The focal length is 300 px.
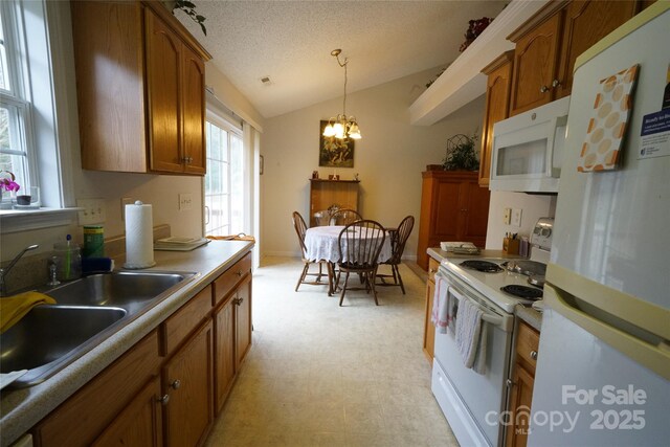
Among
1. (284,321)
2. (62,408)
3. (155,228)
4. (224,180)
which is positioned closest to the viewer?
(62,408)

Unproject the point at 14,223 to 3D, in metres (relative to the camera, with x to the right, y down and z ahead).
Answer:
(-1.13, 0.00, 1.07)

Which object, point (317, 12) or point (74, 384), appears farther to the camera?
point (317, 12)

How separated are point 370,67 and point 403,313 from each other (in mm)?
3199

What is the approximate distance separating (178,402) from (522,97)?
2.18 m

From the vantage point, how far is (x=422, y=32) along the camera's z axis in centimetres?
346

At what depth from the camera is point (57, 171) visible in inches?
49.2

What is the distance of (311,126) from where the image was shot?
512 centimetres

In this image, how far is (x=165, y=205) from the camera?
82.7 inches

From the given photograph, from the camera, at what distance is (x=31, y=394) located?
558 millimetres

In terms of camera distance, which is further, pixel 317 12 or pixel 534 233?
pixel 317 12

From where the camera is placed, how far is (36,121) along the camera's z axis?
1216mm

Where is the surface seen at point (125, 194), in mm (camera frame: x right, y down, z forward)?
(-1141, -159, 1650)

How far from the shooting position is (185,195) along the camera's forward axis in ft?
7.75

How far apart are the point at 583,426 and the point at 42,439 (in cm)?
112

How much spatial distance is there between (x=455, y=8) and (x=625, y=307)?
3.44 metres

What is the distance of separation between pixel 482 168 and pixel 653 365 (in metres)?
1.83

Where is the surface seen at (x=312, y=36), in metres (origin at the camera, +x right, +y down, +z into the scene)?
(-0.20, -1.67, 2.71)

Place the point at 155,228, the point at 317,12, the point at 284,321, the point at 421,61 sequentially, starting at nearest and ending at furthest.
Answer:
the point at 155,228 → the point at 317,12 → the point at 284,321 → the point at 421,61

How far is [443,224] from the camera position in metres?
4.61

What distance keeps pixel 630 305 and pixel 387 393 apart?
1.64 metres

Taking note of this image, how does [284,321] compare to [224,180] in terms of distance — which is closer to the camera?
[284,321]

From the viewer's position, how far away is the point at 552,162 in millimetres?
1264
